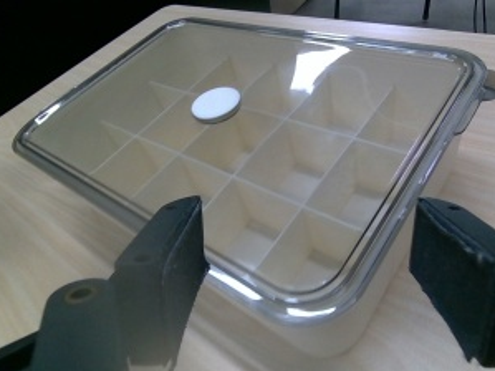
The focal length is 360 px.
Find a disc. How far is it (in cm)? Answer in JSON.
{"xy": [217, 105], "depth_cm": 24.4}
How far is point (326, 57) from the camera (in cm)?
28.7
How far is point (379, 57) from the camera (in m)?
0.26
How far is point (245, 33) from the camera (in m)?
0.32
